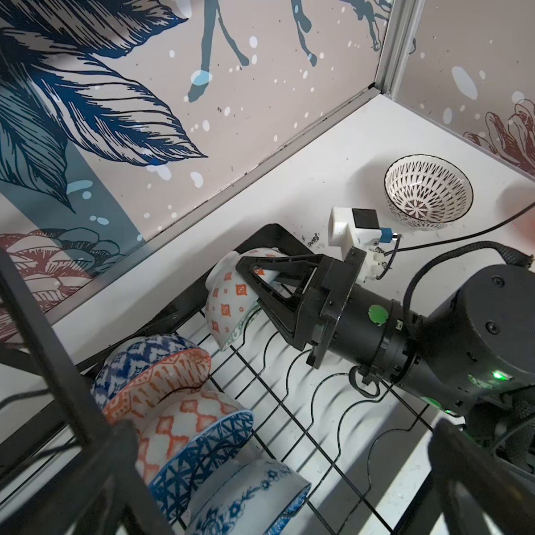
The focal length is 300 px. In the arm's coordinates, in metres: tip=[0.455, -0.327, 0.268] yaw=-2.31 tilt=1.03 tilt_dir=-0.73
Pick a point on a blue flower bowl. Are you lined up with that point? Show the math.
Blue flower bowl: pixel (253, 495)
Going straight down, the gripper lands at: (284, 456)
Gap right in the picture ≈ -0.020 m
Gap up in the picture ≈ -0.024 m
Picture right, in the arm's axes = (cos(yaw), sin(yaw)) = (cos(-2.31), sin(-2.31)) = (-0.674, -0.739)
Picture up, in the arm's axes = (-sin(yaw), cos(yaw)) = (0.739, -0.674)
Move = gap right · picture right + gap up · picture up = -0.020 · (-0.674, -0.739) + (-0.024) · (0.739, -0.674) = (-0.004, 0.031) m
Goal = tip + move = (0.455, -0.327) + (-0.004, 0.031) = (0.451, -0.296) m
Length of the move = √((-0.004)² + 0.031²) = 0.031 m
Lined up (within 0.02 m)? 0.031 ≥ 0.02, so no
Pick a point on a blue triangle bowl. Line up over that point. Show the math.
Blue triangle bowl: pixel (199, 437)
Going straight down, the gripper lands at: (284, 456)
Gap right in the picture ≈ -0.060 m
Gap up in the picture ≈ 0.009 m
Picture right, in the arm's axes = (cos(yaw), sin(yaw)) = (cos(-2.31), sin(-2.31)) = (-0.674, -0.739)
Picture up, in the arm's axes = (-sin(yaw), cos(yaw)) = (0.739, -0.674)
Move = gap right · picture right + gap up · picture up = -0.060 · (-0.674, -0.739) + 0.009 · (0.739, -0.674) = (0.047, 0.038) m
Goal = tip + move = (0.455, -0.327) + (0.047, 0.038) = (0.502, -0.289) m
Length of the move = √(0.047² + 0.038²) = 0.060 m
Lined up to begin with (within 0.02 m)? 0.060 ≥ 0.02, so no
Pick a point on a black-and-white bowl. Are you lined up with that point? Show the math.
Black-and-white bowl: pixel (428, 192)
Going straight down, the gripper lands at: (284, 456)
Gap right in the picture ≈ 0.222 m
Gap up in the picture ≈ 0.311 m
Picture right, in the arm's axes = (cos(yaw), sin(yaw)) = (cos(-2.31), sin(-2.31)) = (-0.674, -0.739)
Picture up, in the arm's axes = (-sin(yaw), cos(yaw)) = (0.739, -0.674)
Move = gap right · picture right + gap up · picture up = 0.222 · (-0.674, -0.739) + 0.311 · (0.739, -0.674) = (0.080, -0.374) m
Goal = tip + move = (0.455, -0.327) + (0.080, -0.374) = (0.535, -0.701) m
Length of the move = √(0.080² + (-0.374)²) = 0.382 m
Lined up (within 0.02 m)? 0.382 ≥ 0.02, so no
